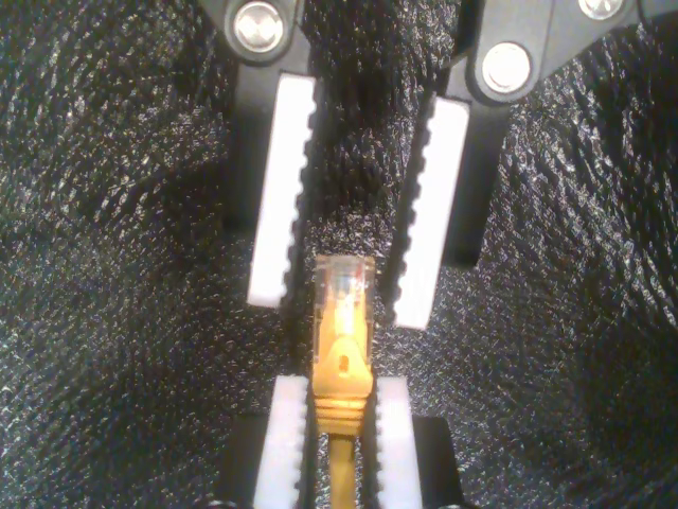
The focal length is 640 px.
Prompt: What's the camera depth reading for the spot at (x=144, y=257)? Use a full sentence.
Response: Along the camera's viewing axis, the spot at (x=144, y=257) is 398 mm out.

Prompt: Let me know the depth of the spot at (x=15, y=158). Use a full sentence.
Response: The camera's distance to the spot at (x=15, y=158) comes out to 398 mm.

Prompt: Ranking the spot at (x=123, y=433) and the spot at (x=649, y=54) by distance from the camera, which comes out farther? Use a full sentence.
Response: Of the spot at (x=123, y=433) and the spot at (x=649, y=54), the one farther from the camera is the spot at (x=649, y=54).

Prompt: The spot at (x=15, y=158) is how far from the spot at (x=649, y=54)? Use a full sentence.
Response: The 3D distance between the spot at (x=649, y=54) and the spot at (x=15, y=158) comes to 421 mm.

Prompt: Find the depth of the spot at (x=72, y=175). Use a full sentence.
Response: In camera coordinates, the spot at (x=72, y=175) has a depth of 399 mm.

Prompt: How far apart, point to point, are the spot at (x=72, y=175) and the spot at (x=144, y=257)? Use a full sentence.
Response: Measured point to point, the spot at (x=72, y=175) and the spot at (x=144, y=257) are 67 mm apart.

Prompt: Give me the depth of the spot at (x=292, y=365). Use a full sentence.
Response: The estimated depth of the spot at (x=292, y=365) from the camera is 402 mm.

